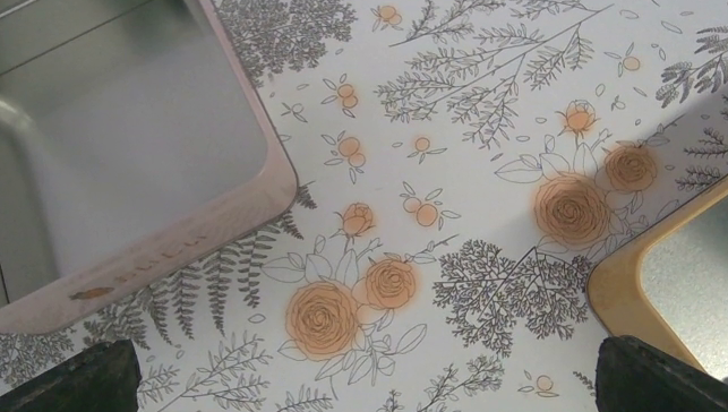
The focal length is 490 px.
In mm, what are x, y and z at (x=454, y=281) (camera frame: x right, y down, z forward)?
(48, 40, 263)

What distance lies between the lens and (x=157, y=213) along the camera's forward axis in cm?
29.5

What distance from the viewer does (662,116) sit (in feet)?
0.90

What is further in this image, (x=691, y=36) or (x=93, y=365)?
(x=691, y=36)

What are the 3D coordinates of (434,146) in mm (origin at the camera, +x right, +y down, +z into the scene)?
(41, -35, 284)

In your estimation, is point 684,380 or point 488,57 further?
point 488,57

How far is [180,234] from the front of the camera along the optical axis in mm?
242

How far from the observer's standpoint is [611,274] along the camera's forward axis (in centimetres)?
21.9

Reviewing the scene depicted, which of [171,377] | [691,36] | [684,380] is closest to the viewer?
[684,380]

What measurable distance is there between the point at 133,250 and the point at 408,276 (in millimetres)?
140

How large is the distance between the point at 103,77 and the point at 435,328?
27.2 centimetres

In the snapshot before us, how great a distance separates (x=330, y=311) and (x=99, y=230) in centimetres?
15.4

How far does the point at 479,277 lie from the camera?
26.2 centimetres

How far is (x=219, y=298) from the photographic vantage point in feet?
0.90

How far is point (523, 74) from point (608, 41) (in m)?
0.06

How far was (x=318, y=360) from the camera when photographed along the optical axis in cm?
25.9

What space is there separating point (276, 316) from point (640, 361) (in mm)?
211

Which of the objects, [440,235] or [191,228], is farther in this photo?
[440,235]

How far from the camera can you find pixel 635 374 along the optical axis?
0.270 ft

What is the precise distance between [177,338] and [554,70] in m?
0.27

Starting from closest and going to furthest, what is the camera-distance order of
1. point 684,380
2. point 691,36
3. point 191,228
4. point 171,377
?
1. point 684,380
2. point 191,228
3. point 171,377
4. point 691,36

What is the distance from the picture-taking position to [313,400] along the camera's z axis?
0.835 feet

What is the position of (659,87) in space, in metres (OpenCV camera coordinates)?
(0.169, -0.068, 0.280)
